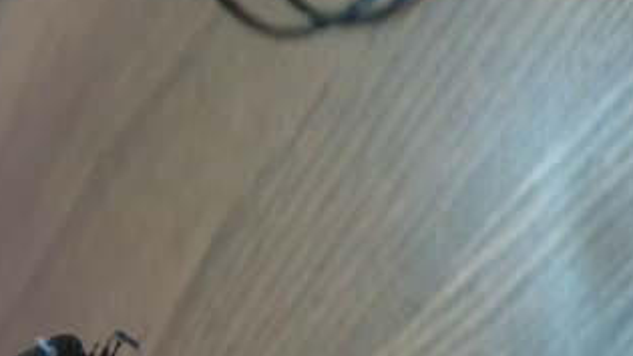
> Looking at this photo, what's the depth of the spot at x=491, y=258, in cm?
31.3 centimeters
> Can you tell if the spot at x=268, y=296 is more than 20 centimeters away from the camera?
yes
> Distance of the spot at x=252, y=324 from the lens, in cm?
39.1 centimeters
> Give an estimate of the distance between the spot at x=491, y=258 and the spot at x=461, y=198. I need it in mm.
33 millimeters
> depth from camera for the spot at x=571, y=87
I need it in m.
0.290 meters
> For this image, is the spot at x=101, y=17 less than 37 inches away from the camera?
yes
